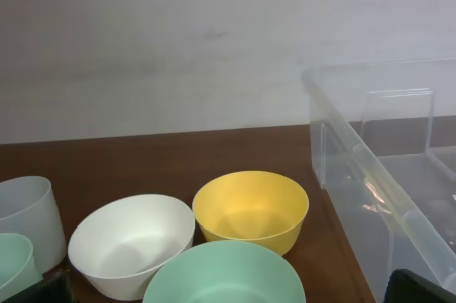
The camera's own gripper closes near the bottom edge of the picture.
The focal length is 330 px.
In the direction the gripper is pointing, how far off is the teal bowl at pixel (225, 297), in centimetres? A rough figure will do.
14 cm.
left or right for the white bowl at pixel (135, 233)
Left.
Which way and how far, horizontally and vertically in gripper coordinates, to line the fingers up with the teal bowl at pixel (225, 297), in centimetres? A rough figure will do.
Left 1 cm / down 15 cm.
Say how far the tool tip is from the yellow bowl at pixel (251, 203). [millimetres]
303 mm.
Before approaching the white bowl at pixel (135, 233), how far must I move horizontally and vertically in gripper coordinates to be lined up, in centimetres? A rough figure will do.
Left 11 cm / down 15 cm.
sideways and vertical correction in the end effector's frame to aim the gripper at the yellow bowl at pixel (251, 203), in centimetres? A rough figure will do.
Right 2 cm / down 14 cm.
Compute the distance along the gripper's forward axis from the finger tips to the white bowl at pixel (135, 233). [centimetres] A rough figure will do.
23 cm.
